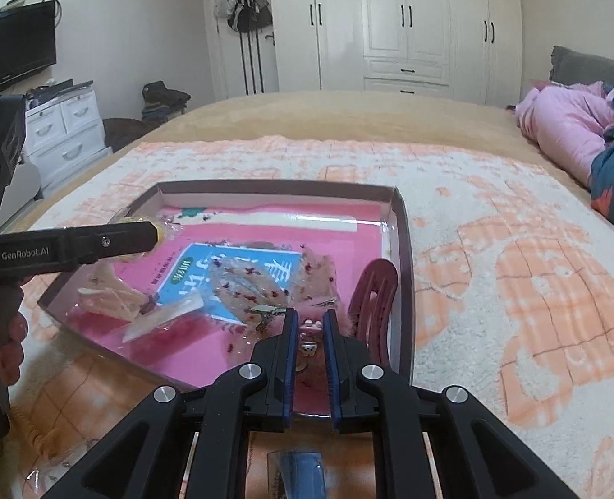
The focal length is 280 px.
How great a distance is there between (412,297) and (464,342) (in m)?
0.057

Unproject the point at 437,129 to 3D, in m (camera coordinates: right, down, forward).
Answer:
(0.347, -0.322, 0.633)

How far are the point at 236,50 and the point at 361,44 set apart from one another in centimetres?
150.8

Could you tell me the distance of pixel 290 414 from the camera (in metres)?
0.068

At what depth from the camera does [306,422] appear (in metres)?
0.112

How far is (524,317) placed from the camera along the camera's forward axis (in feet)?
0.540

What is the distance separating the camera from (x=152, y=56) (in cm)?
174.3

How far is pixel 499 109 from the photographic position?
115.8cm

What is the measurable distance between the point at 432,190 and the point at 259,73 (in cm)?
310.1

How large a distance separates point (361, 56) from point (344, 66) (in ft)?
0.625

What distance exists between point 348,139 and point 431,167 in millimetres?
196

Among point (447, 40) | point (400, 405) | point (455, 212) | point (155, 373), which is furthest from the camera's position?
point (447, 40)

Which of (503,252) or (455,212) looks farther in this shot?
(455,212)

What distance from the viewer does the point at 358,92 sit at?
4.094 ft

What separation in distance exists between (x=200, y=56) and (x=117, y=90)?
4.433 ft

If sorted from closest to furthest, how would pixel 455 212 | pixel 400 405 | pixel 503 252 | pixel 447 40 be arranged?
pixel 400 405
pixel 503 252
pixel 455 212
pixel 447 40

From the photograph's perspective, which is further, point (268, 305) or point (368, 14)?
point (368, 14)

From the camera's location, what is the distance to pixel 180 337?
0.591 feet

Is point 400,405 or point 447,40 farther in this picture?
point 447,40

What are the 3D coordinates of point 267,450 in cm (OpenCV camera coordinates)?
(-2.2, 10.9, 12.1)

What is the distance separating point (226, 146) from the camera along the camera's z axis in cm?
53.0

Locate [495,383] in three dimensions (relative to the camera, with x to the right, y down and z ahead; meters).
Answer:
(0.119, 0.085, 0.130)

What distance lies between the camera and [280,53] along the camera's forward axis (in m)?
2.073
